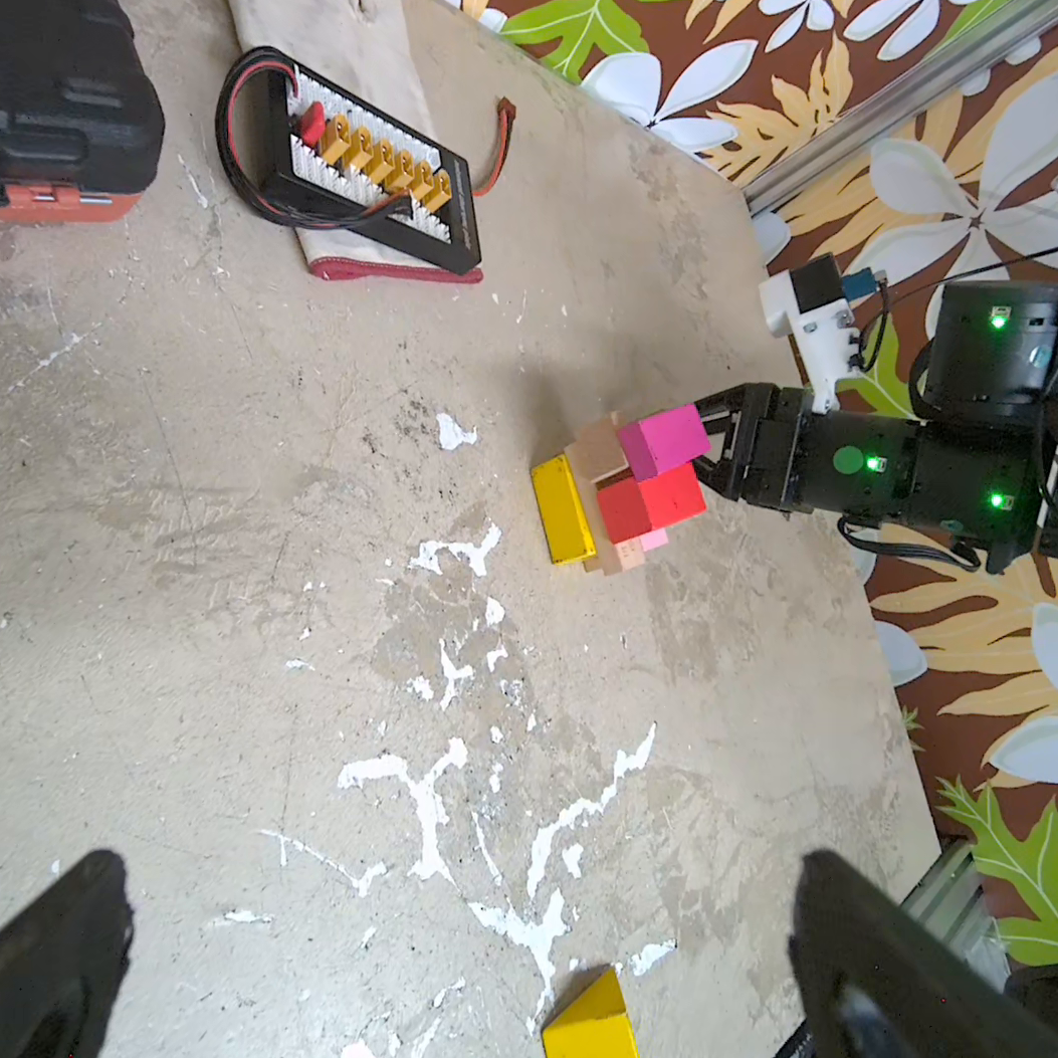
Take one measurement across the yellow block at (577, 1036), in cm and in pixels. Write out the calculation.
Physical size ≈ 4.1 cm
Edge pixels: (544, 1045), (629, 1023)
Size in pixels = √((629 - 544)² + (1045 - 1023)²) = 88 px
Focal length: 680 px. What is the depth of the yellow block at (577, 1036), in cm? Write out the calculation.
Distance = focal length · physical size / size in pixels = 680 · 4.1 / 88 = 31.7 cm
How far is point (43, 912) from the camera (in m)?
0.079
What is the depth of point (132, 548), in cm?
26.0
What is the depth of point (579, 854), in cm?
36.4
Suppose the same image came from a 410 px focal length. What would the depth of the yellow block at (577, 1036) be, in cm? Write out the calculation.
Distance = focal length · physical size / size in pixels = 410 · 4.1 / 88 = 19.1 cm
